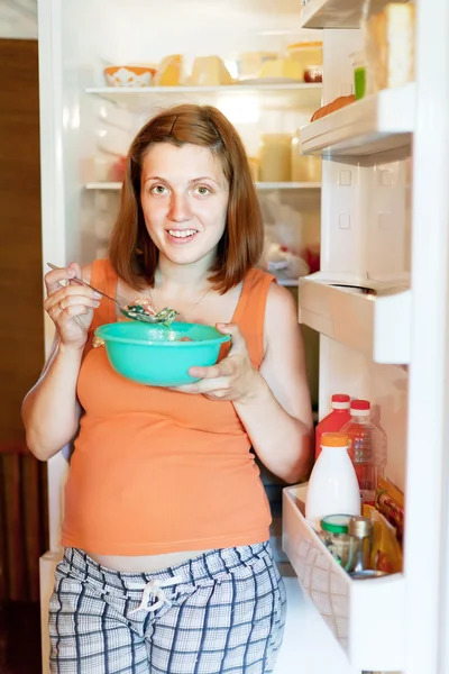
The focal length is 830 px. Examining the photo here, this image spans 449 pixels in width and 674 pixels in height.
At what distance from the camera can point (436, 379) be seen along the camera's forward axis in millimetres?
936

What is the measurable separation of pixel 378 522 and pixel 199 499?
29cm

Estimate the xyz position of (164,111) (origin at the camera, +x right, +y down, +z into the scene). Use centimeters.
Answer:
(-10, -38, 138)

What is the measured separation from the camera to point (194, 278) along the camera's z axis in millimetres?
1419

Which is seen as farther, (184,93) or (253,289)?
(184,93)

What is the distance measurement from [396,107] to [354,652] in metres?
0.62

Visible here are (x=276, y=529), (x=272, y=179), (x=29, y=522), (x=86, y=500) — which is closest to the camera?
(x=86, y=500)

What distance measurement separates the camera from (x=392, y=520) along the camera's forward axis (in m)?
1.14

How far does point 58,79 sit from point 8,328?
0.97m

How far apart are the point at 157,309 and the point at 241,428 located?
251mm

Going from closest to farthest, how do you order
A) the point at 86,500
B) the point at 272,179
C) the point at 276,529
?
1. the point at 86,500
2. the point at 276,529
3. the point at 272,179

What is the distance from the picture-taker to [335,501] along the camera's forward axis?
1.20 m

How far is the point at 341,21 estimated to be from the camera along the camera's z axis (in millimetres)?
1304

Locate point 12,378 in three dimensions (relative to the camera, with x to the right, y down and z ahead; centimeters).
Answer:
(-65, 13, 253)

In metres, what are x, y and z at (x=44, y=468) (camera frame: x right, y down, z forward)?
(-0.56, 0.41, 2.55)

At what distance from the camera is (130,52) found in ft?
7.43

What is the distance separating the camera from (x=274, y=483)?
194 centimetres

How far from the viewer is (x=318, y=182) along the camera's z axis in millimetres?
2074

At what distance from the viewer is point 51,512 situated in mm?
1813

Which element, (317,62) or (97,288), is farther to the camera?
(317,62)

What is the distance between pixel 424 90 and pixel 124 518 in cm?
75

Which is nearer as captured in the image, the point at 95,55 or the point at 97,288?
the point at 97,288

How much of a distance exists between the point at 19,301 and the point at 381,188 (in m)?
1.51
